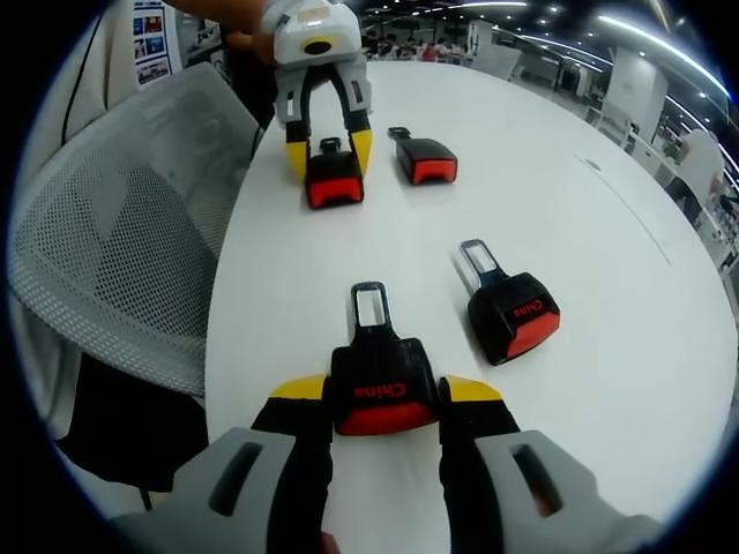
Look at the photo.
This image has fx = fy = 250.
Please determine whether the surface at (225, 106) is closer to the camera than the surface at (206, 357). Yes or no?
No
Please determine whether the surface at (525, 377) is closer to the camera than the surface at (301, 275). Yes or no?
Yes
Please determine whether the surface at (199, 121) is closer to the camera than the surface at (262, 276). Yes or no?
No
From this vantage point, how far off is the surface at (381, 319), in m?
About 0.148 m
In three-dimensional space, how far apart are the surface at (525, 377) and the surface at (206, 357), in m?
About 0.208 m
